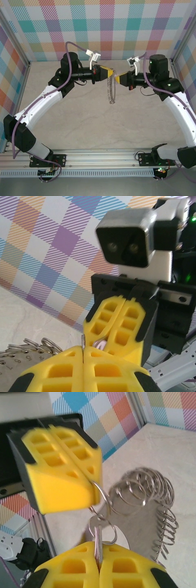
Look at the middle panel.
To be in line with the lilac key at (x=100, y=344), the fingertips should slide 1.2 centimetres right.
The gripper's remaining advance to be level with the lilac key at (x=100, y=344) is 1.8 centimetres.
